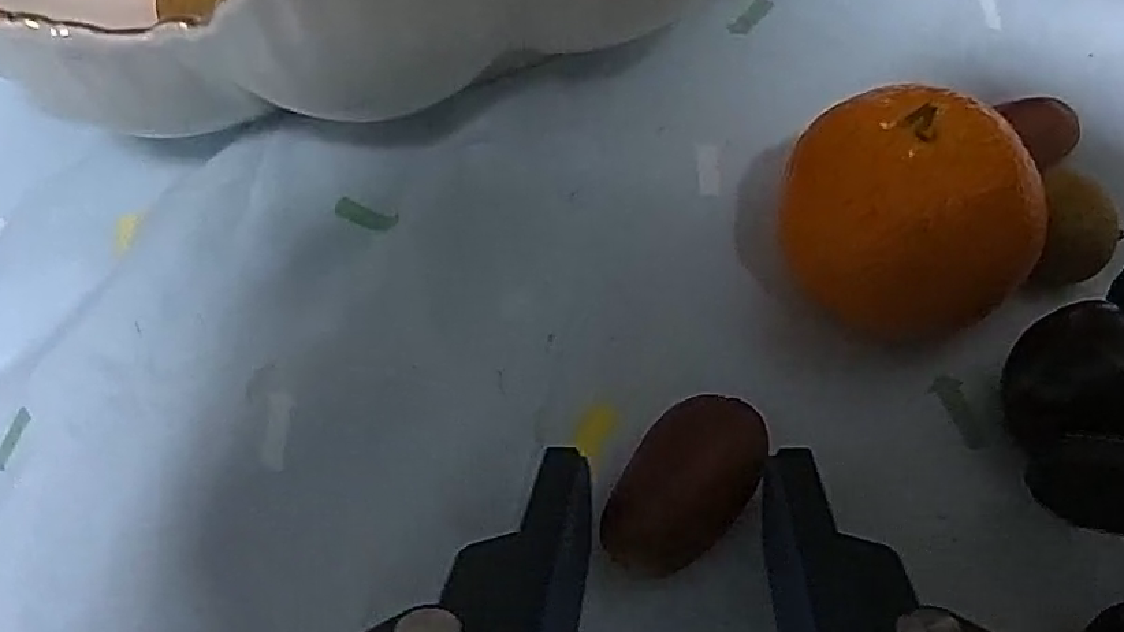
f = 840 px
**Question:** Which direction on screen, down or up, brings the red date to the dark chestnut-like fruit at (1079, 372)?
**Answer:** Up.

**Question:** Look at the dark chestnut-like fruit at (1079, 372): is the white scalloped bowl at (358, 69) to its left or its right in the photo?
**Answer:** Left.

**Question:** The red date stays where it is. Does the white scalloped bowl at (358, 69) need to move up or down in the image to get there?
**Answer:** Down.

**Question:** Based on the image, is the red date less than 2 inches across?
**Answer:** Yes.

